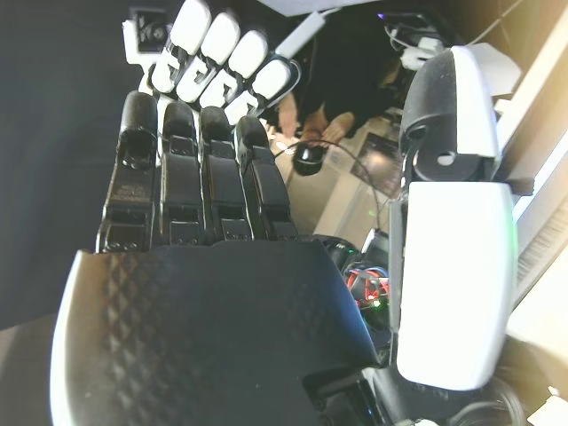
Which one's nearer, pixel (560,74) or pixel (499,57)?
Options: pixel (499,57) | pixel (560,74)

pixel (560,74)

Given 37 centimeters, is pixel (495,72) nearer the camera than that?
Options: No | Yes

No

Quick one: depth of pixel (556,107)?
Options: 36.8 centimeters | 15.4 centimeters | 23.8 centimeters

36.8 centimeters

camera to pixel (537,228) distance pls
Options: 37.5 centimeters | 179.3 centimeters | 82.0 centimeters | 392.1 centimeters

37.5 centimeters

How far away does pixel (555,100) sit from the point where this was shot?
Options: 76.0 centimeters | 36.9 centimeters

36.9 centimeters

In the actual world, pixel (537,228) is how far from pixel (533,155)?
Options: 5.4 centimeters | 20.1 centimeters | 10.4 centimeters | 2.8 centimeters

10.4 centimeters

